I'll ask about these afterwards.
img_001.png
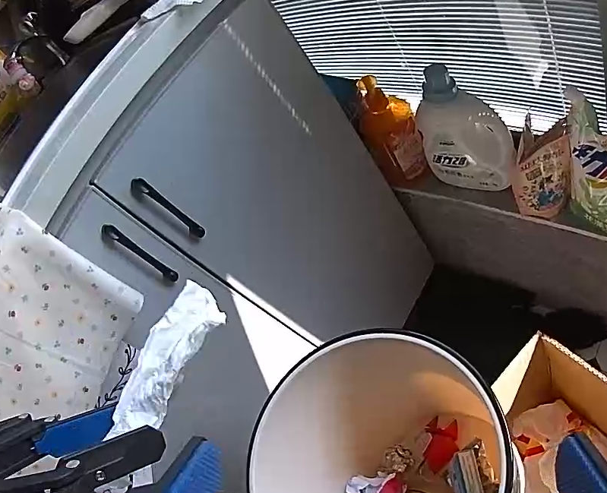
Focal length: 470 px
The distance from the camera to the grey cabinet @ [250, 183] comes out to 64.2 centimetres.
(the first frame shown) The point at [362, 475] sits 51.0 centimetres from the camera.
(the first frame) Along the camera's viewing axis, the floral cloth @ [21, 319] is 41.5 centimetres out.
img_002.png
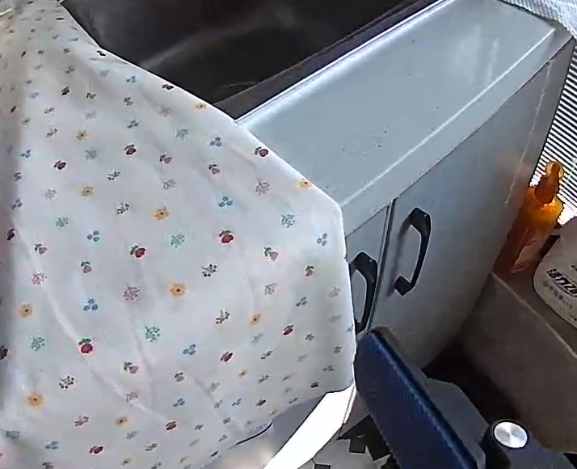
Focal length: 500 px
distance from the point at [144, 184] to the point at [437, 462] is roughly 23.2 centimetres
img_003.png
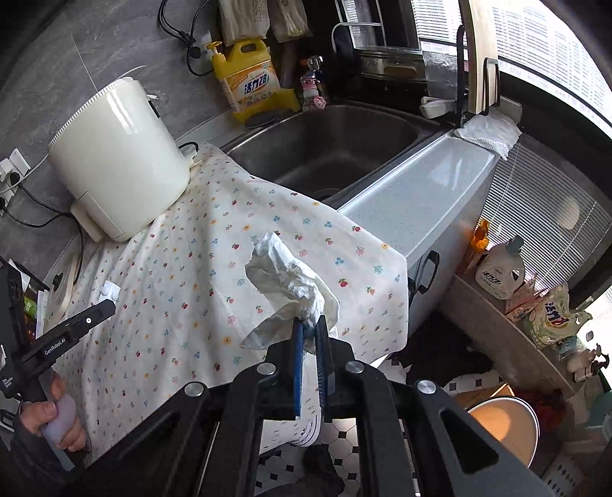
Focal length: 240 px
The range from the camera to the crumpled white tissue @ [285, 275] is 12.1 centimetres.
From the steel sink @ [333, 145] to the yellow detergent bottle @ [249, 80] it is 27.2 centimetres.
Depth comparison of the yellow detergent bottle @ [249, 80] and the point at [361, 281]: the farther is the yellow detergent bottle @ [249, 80].
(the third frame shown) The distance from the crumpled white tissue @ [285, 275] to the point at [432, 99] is 35.6 centimetres.
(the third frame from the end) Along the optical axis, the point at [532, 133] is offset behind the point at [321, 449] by 19.2 centimetres.
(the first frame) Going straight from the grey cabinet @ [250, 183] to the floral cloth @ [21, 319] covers 35.0 centimetres.
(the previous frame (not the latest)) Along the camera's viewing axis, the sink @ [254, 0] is 59.5 centimetres out.
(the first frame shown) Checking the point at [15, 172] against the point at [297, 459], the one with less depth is the point at [297, 459].
